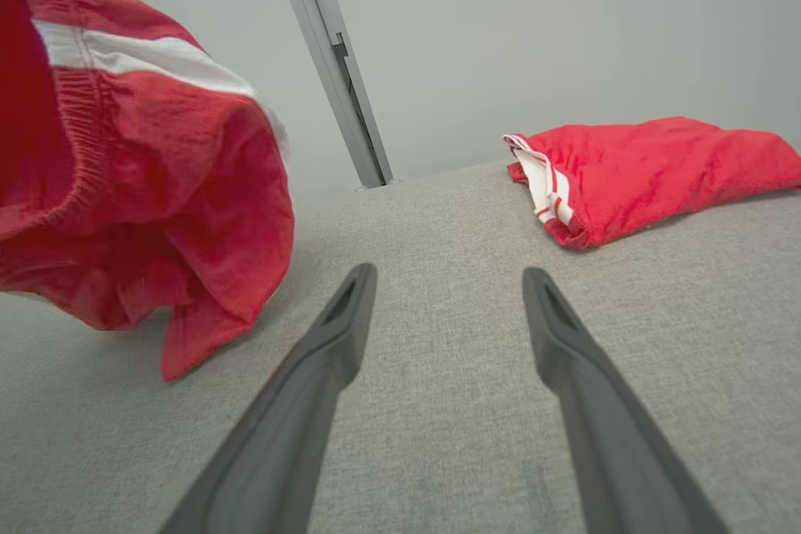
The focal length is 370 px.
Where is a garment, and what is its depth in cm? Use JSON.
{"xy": [616, 177], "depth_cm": 28.0}
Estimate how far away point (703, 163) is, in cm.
27.2
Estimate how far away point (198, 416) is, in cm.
20.5
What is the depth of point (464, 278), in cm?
25.4
